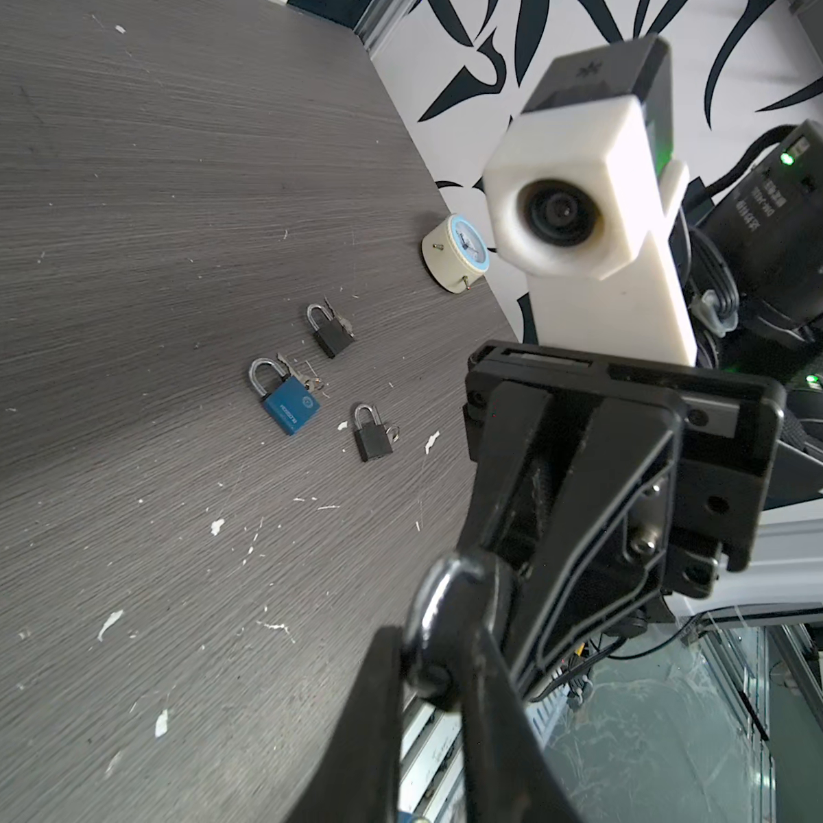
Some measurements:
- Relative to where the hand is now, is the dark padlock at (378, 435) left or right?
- Going by the photo, left.
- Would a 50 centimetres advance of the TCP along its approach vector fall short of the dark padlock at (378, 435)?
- nope
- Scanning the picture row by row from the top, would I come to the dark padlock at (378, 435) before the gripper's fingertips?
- Yep.
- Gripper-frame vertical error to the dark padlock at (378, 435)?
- Move 14.0 centimetres down.
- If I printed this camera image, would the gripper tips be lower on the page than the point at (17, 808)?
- Nope.
